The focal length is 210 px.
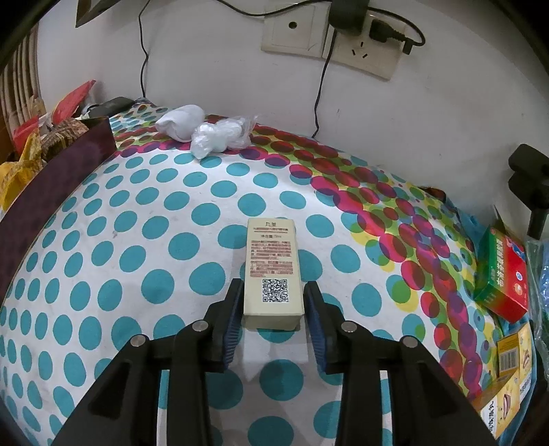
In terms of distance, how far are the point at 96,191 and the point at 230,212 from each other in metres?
0.168

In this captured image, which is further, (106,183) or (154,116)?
(154,116)

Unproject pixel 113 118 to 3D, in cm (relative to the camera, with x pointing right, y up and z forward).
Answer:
(-34.4, 24.5, 30.5)

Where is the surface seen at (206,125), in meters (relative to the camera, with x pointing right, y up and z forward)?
(-0.073, 0.116, 0.198)

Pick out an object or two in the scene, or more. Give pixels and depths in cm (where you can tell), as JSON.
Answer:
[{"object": "yellow box", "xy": [508, 360]}, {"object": "QR code", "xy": [275, 290], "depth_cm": 10.2}, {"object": "dotted tablecloth", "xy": [137, 240], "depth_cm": 14.2}]

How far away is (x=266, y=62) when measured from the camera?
0.219 m

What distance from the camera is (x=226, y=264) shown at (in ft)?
0.457

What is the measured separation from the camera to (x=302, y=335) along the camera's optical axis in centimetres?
11.4

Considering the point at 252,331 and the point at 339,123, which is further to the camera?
the point at 339,123

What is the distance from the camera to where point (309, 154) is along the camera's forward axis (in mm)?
243

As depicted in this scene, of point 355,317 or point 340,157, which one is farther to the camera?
point 340,157

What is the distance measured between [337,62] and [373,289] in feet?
0.814

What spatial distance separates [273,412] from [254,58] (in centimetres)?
36.6

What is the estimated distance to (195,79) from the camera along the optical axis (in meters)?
0.276

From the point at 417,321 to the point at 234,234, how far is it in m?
0.155

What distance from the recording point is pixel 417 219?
0.193 metres

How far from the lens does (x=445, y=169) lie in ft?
0.669

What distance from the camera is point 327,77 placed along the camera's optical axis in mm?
204
